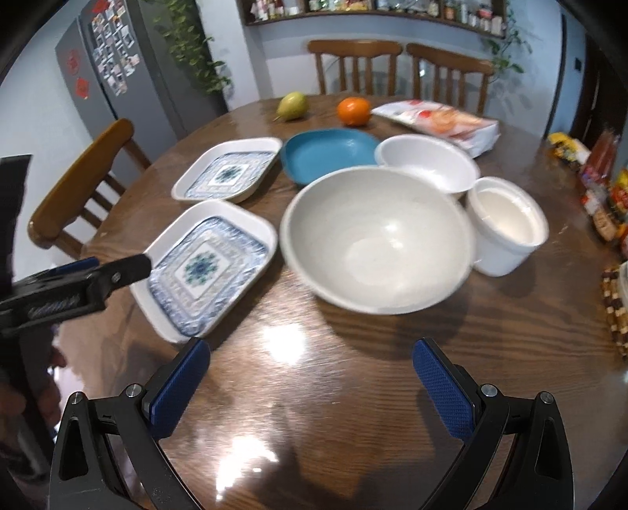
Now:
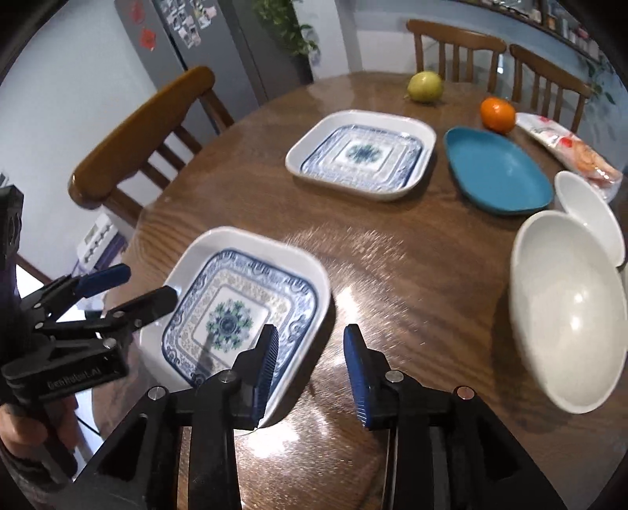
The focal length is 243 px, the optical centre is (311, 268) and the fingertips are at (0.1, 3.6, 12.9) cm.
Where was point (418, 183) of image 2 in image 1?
[257, 185]
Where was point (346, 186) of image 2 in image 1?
[210, 200]
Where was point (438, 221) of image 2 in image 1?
[271, 208]
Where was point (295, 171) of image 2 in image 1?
[179, 198]
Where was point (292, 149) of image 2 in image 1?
[177, 183]
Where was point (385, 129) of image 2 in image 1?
[249, 151]
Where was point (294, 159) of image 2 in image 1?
[180, 189]
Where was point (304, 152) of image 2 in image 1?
[188, 182]
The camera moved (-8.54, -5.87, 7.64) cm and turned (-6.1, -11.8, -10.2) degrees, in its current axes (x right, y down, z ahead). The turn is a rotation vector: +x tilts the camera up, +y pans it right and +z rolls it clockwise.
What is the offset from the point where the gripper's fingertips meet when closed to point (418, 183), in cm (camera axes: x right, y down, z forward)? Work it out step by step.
Same point in image 1: (257, 185)
Lens distortion: too large to triangulate
Depth by eye ≈ 21.5 cm
Right of the camera ≈ 10.7 cm
Down from the camera ≈ -8.5 cm
Offset = (right, down, depth) - fingertips = (10.7, -8.5, 21.5) - (0.1, 3.6, 12.9) = (10.6, -12.1, 8.6) cm
If I closed now, would that point be between the fingertips? no
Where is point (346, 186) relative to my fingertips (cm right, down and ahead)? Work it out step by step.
Same point in image 1: (210, 200)
Lens distortion: too large to triangulate
Depth by eye ≈ 21.6 cm
Right of the camera ≈ 3.3 cm
Down from the camera ≈ -7.7 cm
Offset = (right, down, depth) - fingertips = (3.3, -7.7, 21.6) - (0.1, 3.6, 12.9) = (3.2, -11.3, 8.7) cm
If I closed now, would that point be between the fingertips? no
